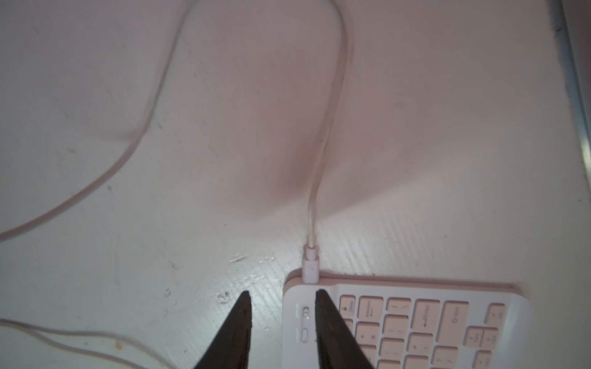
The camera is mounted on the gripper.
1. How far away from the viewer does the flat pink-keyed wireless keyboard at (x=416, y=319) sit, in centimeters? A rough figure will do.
13 cm
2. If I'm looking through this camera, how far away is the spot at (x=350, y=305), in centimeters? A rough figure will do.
13 cm
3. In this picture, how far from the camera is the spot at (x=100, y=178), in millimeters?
132 mm
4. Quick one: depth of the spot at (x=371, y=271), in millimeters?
133 mm
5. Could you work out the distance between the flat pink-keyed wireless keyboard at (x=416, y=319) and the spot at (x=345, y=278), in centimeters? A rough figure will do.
5 cm
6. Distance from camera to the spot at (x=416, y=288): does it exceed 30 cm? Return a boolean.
false
